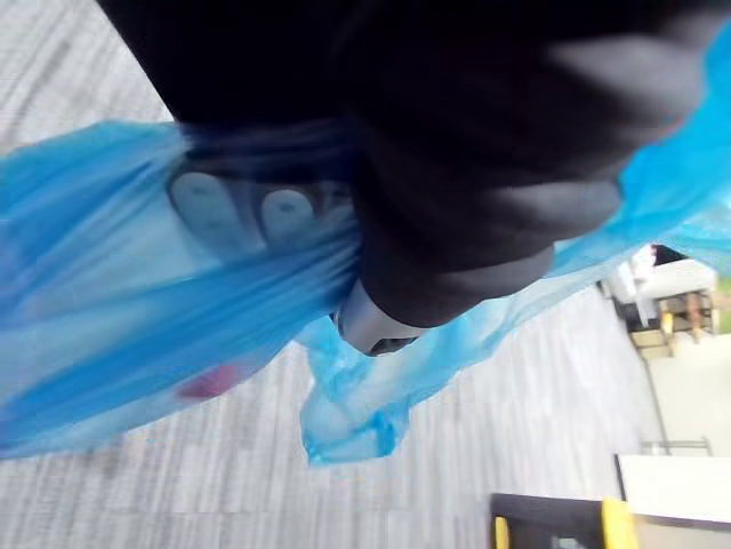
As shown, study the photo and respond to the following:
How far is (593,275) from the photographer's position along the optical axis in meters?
0.13

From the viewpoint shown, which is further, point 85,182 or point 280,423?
point 280,423

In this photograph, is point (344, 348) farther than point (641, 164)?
Yes

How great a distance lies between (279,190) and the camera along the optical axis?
73mm

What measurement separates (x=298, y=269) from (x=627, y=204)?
8.9 centimetres

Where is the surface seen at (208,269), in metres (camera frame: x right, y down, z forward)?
(-0.038, -0.004, 0.080)

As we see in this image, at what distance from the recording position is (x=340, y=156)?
7.2 cm

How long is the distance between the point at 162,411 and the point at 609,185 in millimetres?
121

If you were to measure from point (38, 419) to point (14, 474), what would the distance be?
65.0 cm

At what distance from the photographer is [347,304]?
0.10 meters

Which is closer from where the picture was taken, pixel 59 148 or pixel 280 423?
pixel 59 148

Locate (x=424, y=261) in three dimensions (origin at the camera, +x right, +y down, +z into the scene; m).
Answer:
(0.011, -0.005, 0.072)

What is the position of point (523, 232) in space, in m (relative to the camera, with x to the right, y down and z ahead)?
(0.028, -0.010, 0.064)

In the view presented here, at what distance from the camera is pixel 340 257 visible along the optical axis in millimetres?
80

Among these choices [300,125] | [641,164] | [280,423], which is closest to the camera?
[300,125]

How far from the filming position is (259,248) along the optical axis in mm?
79

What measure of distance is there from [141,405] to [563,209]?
0.368 feet

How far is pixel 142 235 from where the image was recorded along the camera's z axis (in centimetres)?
7.4

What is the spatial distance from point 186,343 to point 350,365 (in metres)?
0.08

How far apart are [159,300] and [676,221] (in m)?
0.13

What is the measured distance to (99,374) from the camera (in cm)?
8.4

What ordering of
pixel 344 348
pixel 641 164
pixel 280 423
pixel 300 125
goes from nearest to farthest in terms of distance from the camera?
pixel 300 125
pixel 641 164
pixel 344 348
pixel 280 423

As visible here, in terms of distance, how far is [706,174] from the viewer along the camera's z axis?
0.08 m
